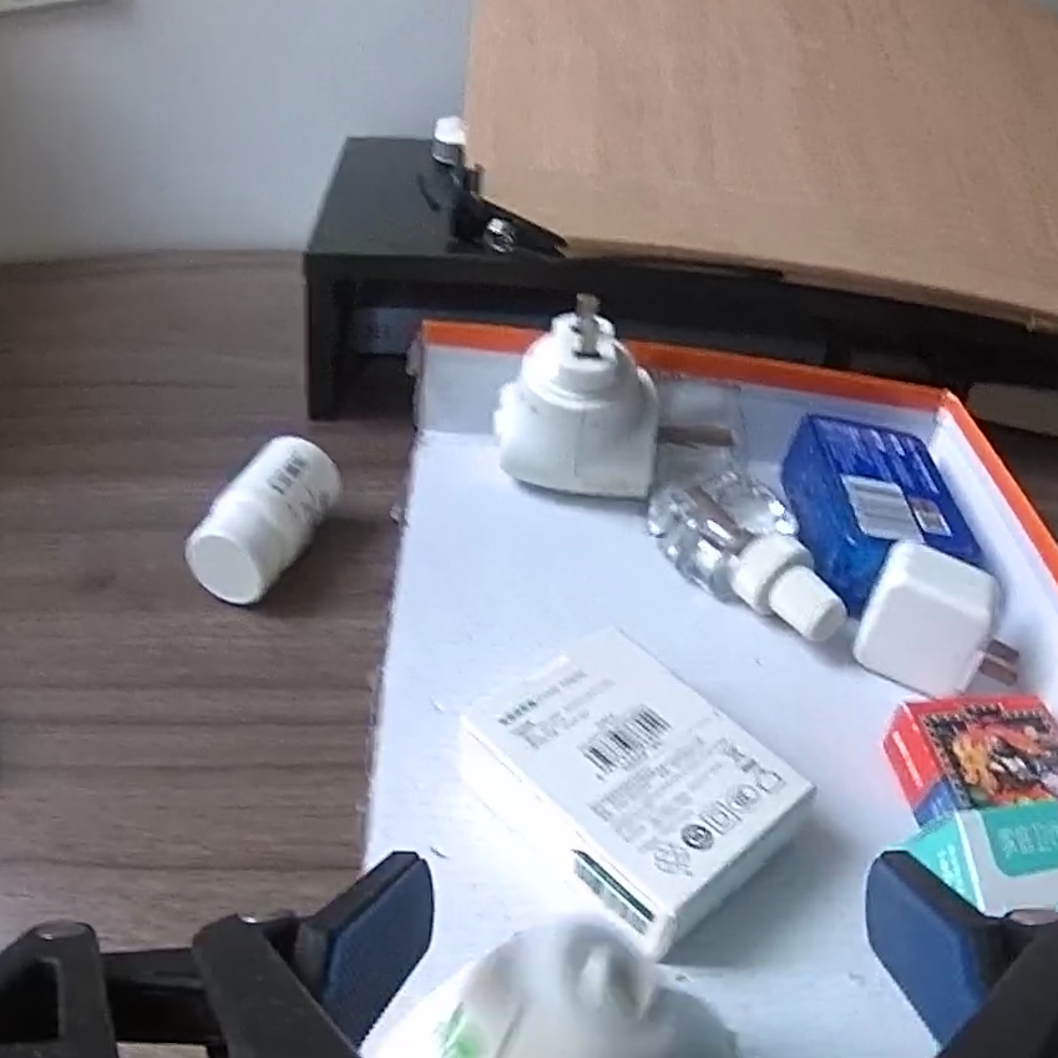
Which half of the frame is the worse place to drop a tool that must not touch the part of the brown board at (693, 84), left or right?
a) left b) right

b

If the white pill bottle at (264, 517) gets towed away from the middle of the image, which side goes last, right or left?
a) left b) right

b

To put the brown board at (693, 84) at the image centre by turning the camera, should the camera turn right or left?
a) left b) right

b

